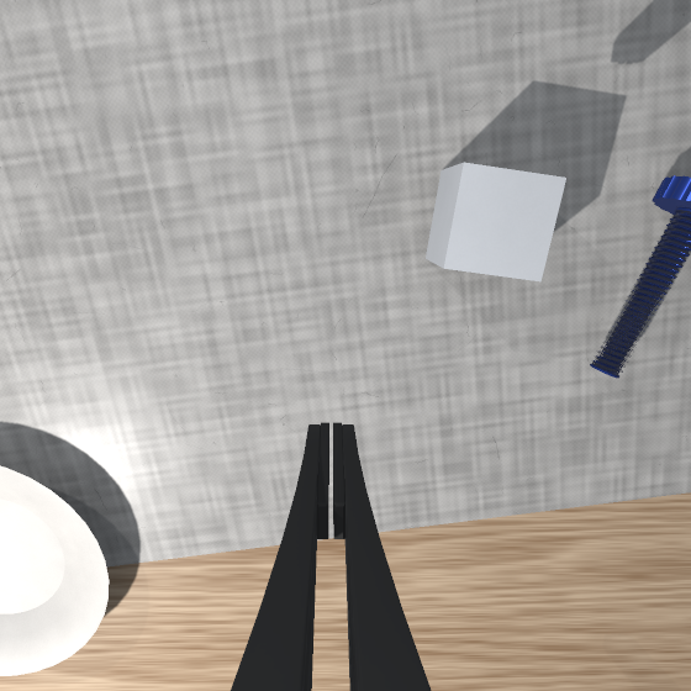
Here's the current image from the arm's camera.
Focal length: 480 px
> What's the forward offset of the cube from the fingertips along the tool axis?
A: 95 millimetres
B: 170 millimetres
C: 30 millimetres
D: 54 millimetres
A
> In this picture, the cube is left of the gripper or right?
A: right
B: left
A
> What's the remaining forward stroke to the bolt?
A: 115 millimetres
B: 78 millimetres
A
> What's the horizontal offset of the point at (x=353, y=365) from the tool tip in this view?
right: 12 millimetres
